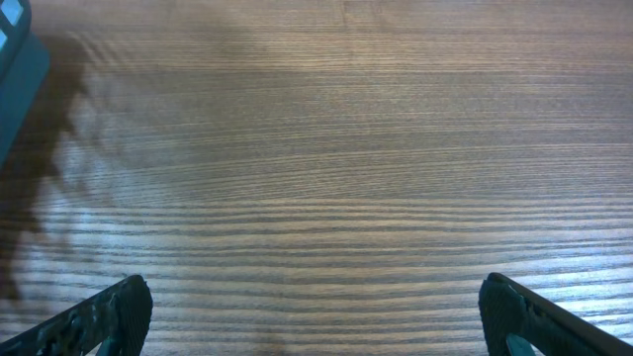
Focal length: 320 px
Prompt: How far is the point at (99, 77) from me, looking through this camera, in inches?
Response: 10.1in

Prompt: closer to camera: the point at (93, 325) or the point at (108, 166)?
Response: the point at (93, 325)

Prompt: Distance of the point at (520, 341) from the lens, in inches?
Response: 3.0in

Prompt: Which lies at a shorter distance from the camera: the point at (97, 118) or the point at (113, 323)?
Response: the point at (113, 323)

